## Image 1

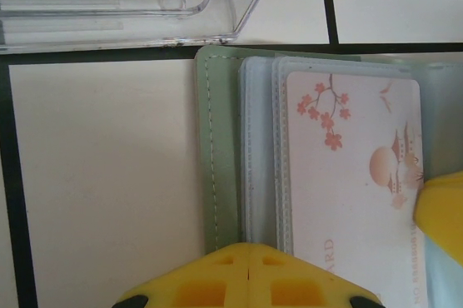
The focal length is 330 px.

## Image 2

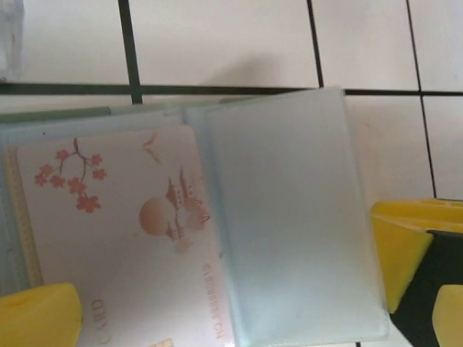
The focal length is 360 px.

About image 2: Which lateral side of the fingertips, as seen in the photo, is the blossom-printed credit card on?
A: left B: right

A

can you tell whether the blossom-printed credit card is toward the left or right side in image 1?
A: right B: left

A

